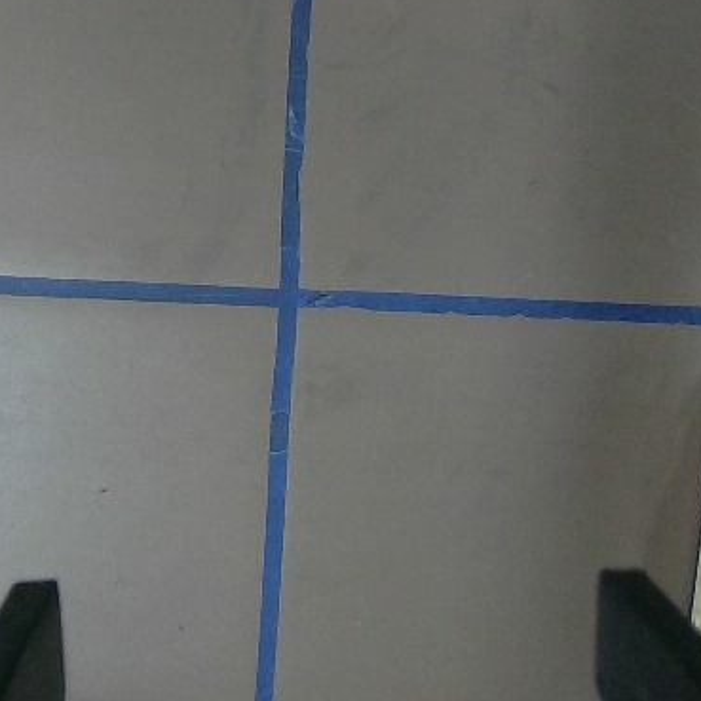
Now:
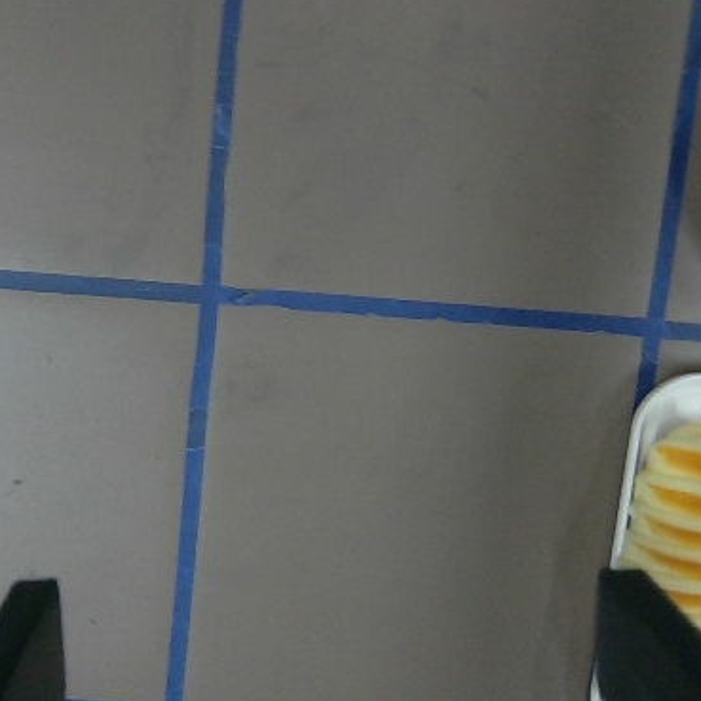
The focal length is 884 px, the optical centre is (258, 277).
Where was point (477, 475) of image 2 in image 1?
[560, 471]
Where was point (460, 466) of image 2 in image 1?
[543, 462]
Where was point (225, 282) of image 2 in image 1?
[302, 284]
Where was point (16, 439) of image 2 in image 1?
[99, 448]
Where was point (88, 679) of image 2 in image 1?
[175, 684]
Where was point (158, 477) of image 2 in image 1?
[241, 482]
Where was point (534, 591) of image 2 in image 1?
hidden
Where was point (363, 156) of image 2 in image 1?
[437, 155]
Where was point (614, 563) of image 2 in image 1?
out of view
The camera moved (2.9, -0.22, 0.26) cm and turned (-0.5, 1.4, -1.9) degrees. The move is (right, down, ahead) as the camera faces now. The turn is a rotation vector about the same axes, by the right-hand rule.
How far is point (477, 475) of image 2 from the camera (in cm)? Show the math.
Same point in image 1: (560, 471)
Lens distortion: small
Without the rotation = (560, 471) rotated by (0.5, -1.4, 1.9) degrees = (529, 471)
Disparity in x = 529 - 477 = 52 px
Pixels from centre = 529 - 258 = 271 px
Depth = (focal length * move right - pixels from centre * move ahead) / disparity = (884 * 2.9 - 271 * 0.26) / 52 = (2563.6 - 70.46) / 52 = 2493.14 / 52 = 47.9 cm
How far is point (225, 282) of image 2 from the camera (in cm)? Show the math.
Same point in image 1: (302, 284)
Lens distortion: small
Without the rotation = (302, 284) rotated by (0.5, -1.4, 1.9) degrees = (280, 277)
Disparity in x = 280 - 225 = 55 px
Pixels from centre = 280 - 258 = 22 px
Depth = (focal length * move right - pixels from centre * move ahead) / disparity = (884 * 2.9 - 22 * 0.26) / 55 = (2563.6 - 5.72) / 55 = 2557.88 / 55 = 46.5 cm
